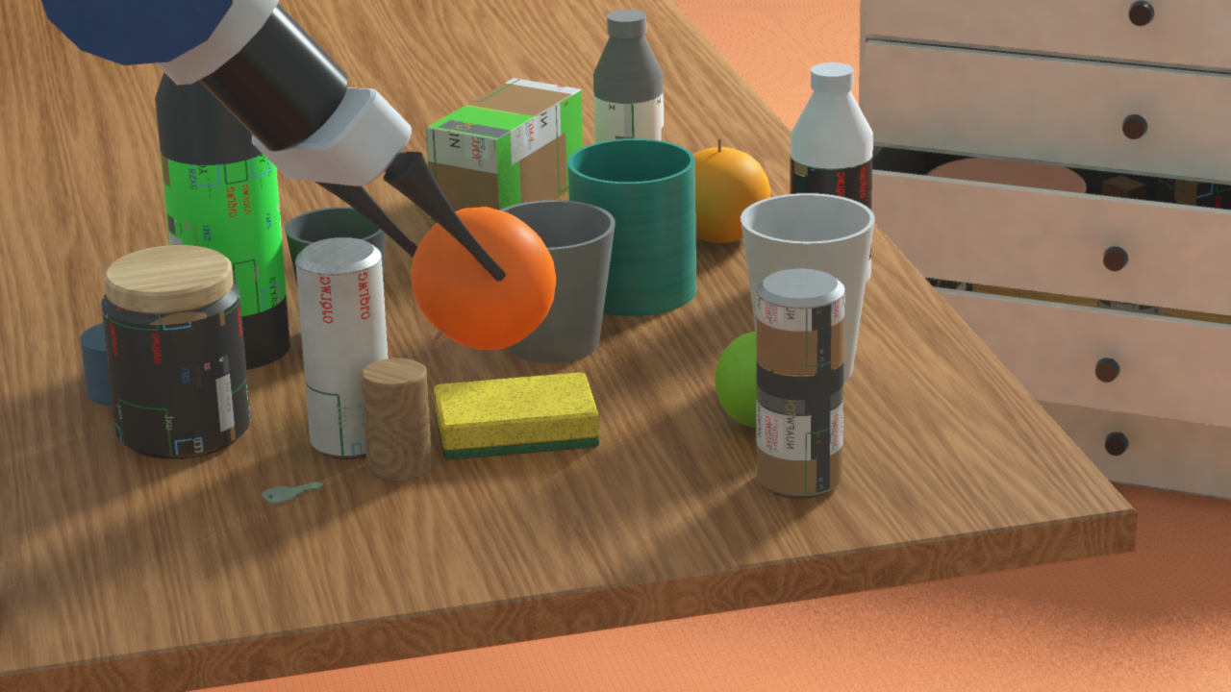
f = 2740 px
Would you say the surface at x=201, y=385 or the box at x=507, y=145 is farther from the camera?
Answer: The box at x=507, y=145 sits farther back.
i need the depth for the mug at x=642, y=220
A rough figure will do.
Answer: Somewhere near 1.9 m.
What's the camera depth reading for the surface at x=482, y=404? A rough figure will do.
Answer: The surface at x=482, y=404 sits about 1.8 m away.
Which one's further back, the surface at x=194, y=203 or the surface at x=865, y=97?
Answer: The farther one is the surface at x=865, y=97.
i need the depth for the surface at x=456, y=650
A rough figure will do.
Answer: 1.6 m from the camera.
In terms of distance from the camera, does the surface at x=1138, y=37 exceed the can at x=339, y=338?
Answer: yes
